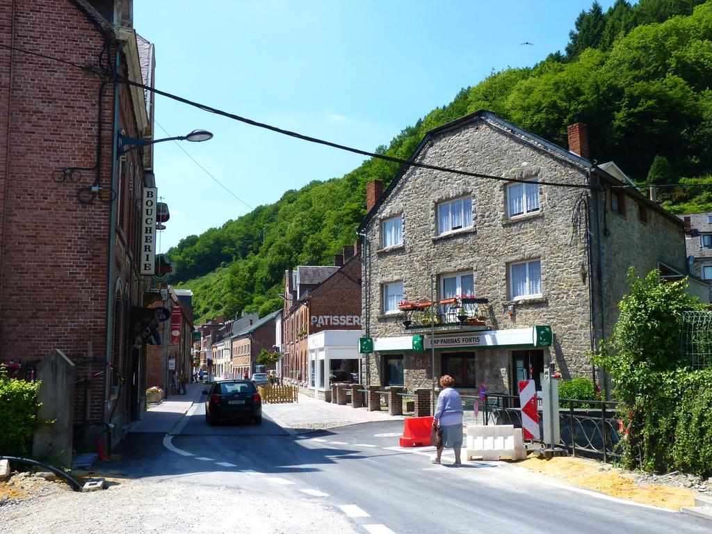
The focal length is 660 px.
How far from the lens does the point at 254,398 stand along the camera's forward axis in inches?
843

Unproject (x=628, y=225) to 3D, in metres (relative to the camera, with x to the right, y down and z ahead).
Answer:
(9.53, -1.45, 23.00)

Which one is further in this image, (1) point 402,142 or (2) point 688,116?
(1) point 402,142

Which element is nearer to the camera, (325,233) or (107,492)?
(107,492)

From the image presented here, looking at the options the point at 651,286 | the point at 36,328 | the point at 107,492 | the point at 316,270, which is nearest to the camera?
the point at 107,492

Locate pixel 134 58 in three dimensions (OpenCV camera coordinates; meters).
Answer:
(-5.36, -5.04, 15.89)

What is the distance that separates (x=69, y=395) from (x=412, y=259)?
18.3 metres

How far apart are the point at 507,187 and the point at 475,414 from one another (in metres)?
9.36

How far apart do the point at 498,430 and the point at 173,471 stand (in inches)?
238

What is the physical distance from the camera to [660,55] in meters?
63.8

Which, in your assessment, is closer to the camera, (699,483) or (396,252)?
(699,483)

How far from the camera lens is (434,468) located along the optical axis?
11.8 meters

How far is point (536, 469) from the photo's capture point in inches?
450

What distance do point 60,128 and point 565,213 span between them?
1511 centimetres

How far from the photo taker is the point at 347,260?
4975 centimetres

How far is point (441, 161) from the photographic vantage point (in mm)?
26406

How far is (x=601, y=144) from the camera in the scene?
5991 centimetres

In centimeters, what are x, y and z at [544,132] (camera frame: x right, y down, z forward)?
(1661, -1188, 5800)

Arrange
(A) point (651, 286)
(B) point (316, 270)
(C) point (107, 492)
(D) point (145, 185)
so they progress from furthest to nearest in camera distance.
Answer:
(B) point (316, 270)
(D) point (145, 185)
(A) point (651, 286)
(C) point (107, 492)

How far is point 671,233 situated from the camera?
89.9 feet

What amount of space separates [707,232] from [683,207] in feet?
19.8

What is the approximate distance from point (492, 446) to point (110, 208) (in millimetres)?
9286

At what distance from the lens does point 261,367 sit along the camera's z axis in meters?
73.1
